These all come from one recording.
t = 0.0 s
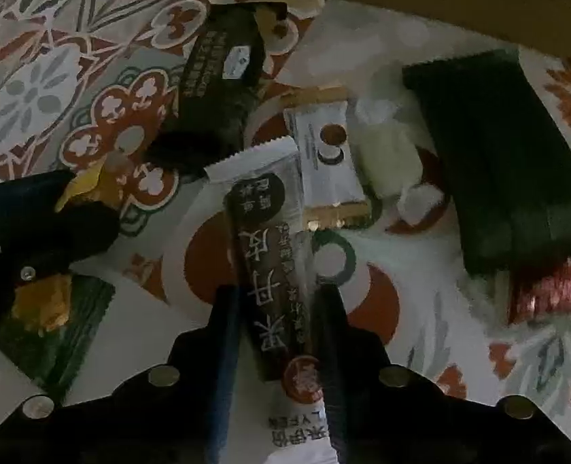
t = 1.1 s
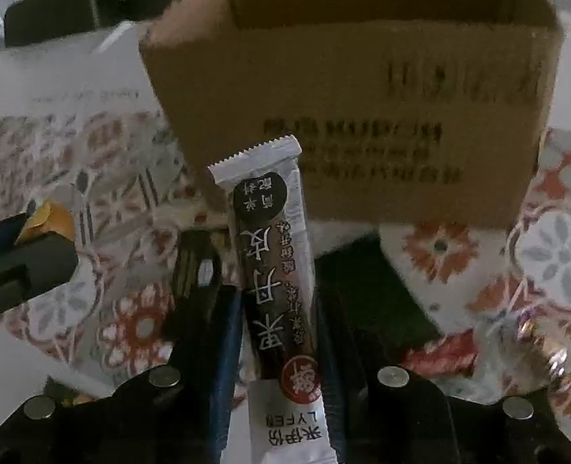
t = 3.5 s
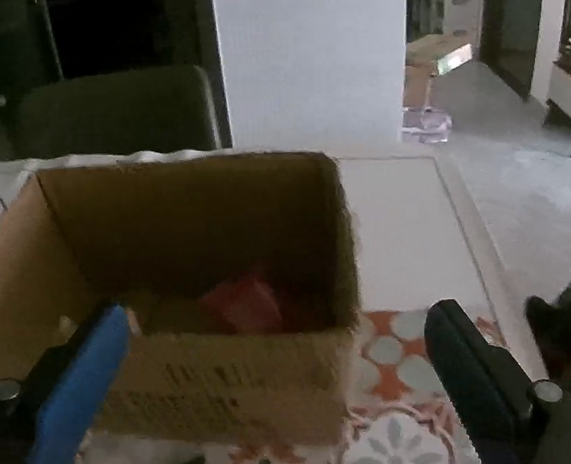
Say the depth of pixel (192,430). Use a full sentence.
Measured from the camera, pixel (192,430) is 25.5 centimeters away.
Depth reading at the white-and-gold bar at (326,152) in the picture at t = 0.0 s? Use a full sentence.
Along the camera's viewing axis, the white-and-gold bar at (326,152) in the picture at t = 0.0 s is 14.1 centimeters out.
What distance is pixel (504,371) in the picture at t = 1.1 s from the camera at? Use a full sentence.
The distance between the lens and pixel (504,371) in the picture at t = 1.1 s is 20.7 centimeters.
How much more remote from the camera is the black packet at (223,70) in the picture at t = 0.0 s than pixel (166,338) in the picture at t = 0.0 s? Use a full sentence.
The range offset of the black packet at (223,70) in the picture at t = 0.0 s beyond pixel (166,338) in the picture at t = 0.0 s is 2.4 centimeters.
